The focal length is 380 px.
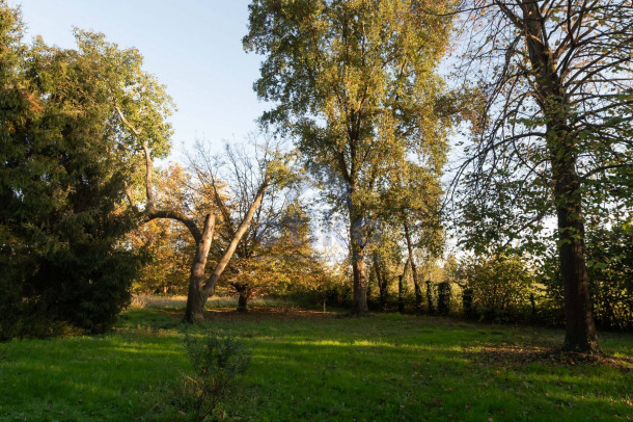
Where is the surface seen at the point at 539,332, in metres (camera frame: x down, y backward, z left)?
(4.61, -14.25, -8.50)

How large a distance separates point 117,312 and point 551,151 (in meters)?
13.1

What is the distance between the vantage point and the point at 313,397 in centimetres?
618

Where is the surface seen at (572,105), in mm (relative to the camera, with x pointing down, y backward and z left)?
(-1791, -6357, -4349)

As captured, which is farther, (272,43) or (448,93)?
(272,43)

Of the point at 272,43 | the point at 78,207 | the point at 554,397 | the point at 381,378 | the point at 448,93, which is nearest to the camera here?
the point at 554,397

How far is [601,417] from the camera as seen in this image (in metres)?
5.32

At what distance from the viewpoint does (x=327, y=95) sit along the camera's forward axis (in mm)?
18363

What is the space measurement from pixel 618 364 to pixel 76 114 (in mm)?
16307

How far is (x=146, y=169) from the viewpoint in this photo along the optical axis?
19.3m

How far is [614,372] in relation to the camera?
24.6ft

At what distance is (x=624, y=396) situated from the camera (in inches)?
245

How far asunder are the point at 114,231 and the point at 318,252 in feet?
41.3

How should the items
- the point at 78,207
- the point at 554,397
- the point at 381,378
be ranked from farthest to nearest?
1. the point at 78,207
2. the point at 381,378
3. the point at 554,397

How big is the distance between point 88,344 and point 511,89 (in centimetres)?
1242

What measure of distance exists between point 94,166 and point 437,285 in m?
17.2

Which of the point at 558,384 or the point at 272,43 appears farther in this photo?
the point at 272,43

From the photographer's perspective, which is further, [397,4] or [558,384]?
[397,4]

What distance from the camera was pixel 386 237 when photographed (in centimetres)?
1790

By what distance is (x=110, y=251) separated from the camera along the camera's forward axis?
12.5 metres

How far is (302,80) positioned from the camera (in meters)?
20.1

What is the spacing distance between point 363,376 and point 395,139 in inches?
536

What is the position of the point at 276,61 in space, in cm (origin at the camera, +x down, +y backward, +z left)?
(-807, -2037, 216)
